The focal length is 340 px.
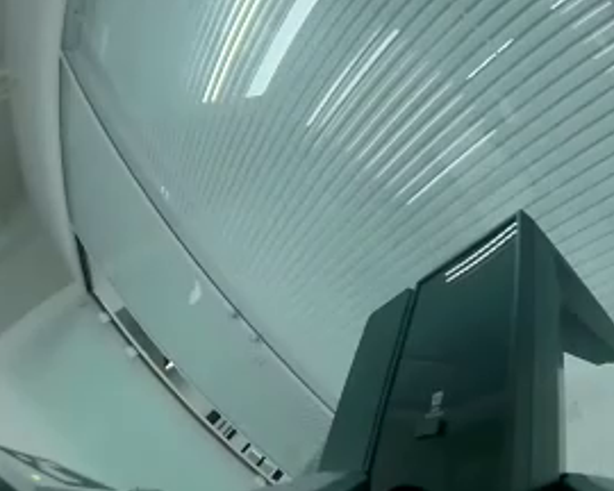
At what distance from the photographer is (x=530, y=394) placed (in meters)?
0.08

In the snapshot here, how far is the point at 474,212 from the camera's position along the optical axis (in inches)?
18.90

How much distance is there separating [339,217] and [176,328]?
1187mm

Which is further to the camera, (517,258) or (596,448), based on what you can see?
(596,448)

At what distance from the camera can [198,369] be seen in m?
1.68

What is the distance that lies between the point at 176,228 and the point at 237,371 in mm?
578

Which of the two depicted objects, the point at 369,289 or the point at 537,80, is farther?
the point at 369,289

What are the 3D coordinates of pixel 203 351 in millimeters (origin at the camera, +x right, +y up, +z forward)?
(-448, -419, 1491)

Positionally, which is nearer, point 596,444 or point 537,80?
point 596,444

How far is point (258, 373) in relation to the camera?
123.3 cm

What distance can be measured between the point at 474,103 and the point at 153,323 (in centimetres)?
179.3

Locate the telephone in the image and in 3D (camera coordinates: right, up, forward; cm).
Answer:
(451, 471), at (3.8, -6.8, 8.3)

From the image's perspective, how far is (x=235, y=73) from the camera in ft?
2.31

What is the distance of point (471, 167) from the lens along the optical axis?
45.7 centimetres

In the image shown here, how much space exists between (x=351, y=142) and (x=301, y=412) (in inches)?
37.69

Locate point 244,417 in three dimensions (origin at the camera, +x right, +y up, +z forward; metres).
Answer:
(-0.343, -0.787, 1.612)

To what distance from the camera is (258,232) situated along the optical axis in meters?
0.86

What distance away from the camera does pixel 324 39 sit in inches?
21.52
